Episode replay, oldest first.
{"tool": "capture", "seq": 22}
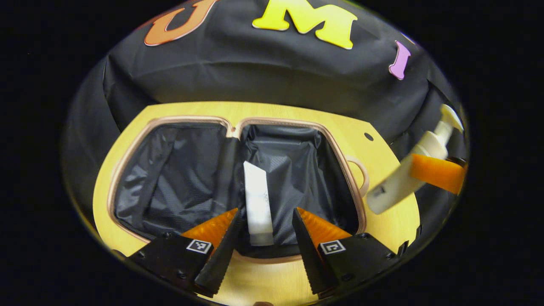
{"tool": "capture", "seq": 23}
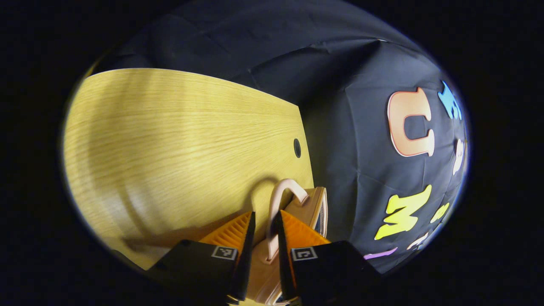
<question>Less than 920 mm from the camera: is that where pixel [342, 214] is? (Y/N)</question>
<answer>Y</answer>
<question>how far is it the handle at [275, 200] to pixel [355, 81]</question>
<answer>446 mm</answer>
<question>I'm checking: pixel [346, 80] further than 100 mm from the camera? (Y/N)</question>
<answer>Y</answer>
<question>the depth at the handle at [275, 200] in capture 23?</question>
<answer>137 mm</answer>
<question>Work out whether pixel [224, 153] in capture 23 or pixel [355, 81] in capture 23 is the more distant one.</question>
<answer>pixel [355, 81] in capture 23</answer>
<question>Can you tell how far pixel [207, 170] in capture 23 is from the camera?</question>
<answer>103 mm</answer>
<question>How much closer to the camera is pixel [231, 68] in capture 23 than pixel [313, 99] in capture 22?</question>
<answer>111 mm</answer>
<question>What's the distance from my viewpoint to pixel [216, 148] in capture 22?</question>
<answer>239 mm</answer>
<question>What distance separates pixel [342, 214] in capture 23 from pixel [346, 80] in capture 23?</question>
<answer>580 mm</answer>
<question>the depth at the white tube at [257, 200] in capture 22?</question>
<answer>191 mm</answer>
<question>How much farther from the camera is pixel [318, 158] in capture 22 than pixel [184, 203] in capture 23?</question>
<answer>231 mm</answer>
